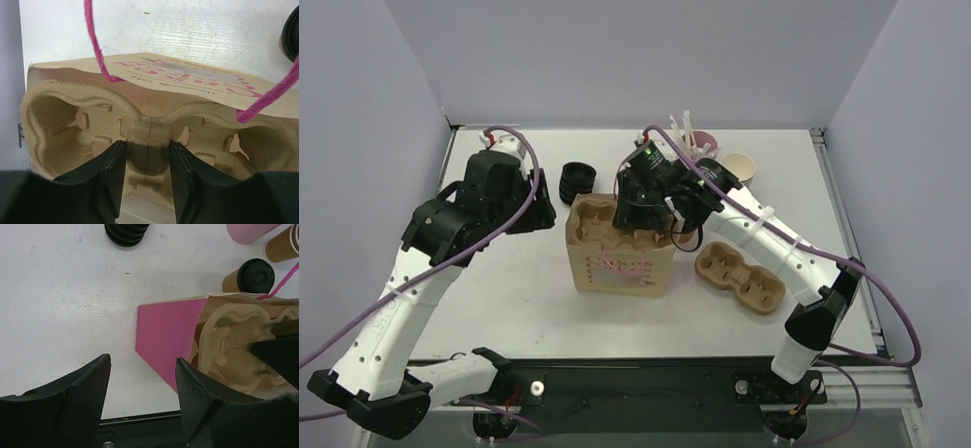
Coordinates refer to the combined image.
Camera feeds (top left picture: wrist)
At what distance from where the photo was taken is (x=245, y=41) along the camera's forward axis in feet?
1.046

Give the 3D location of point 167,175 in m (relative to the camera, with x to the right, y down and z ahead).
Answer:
(0.015, 0.053, 0.152)

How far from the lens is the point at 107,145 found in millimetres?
188

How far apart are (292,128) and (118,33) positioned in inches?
15.06

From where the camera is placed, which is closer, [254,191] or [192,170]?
[254,191]

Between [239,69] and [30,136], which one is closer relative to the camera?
[30,136]

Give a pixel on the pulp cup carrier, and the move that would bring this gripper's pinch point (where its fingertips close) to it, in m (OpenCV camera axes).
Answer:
(61, 116), offset (-0.081, -0.013, 0.026)

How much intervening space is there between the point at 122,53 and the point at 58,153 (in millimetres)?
298

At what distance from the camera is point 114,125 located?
0.188 meters

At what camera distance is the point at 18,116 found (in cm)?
62.5

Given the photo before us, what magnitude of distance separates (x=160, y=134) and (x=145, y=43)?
1.005ft

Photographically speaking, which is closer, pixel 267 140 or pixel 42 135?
pixel 267 140

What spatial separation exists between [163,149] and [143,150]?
15mm

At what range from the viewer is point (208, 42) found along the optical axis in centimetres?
34.2

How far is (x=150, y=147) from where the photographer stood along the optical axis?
135 mm

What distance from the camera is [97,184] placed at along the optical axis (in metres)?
0.065

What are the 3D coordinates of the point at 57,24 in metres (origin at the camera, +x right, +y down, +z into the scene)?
(-0.236, -0.224, 0.471)

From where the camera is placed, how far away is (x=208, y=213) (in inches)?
2.21
